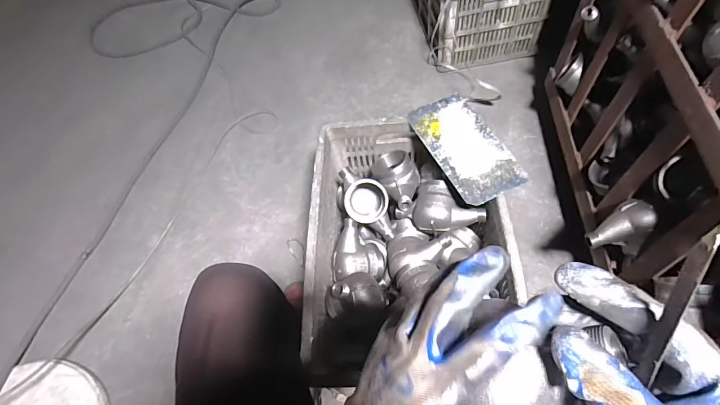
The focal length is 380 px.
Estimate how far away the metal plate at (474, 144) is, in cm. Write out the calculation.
Edge pixels: (434, 101), (500, 194)
Physical size ≈ 20.9 cm
Size in the image = √((500 − 434)² + (194 − 101)²) = 114 px
Depth = focal length × physical size ÷ size in the image = 380 × 20.9 ÷ 114 = 69.7 cm
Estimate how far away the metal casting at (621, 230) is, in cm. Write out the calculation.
Edge pixels: (594, 248), (647, 202)
Physical size ≈ 11.3 cm
Size in the image = √((647 − 594)² + (248 − 202)²) = 70 px
Depth = focal length × physical size ÷ size in the image = 380 × 11.3 ÷ 70 = 61.3 cm
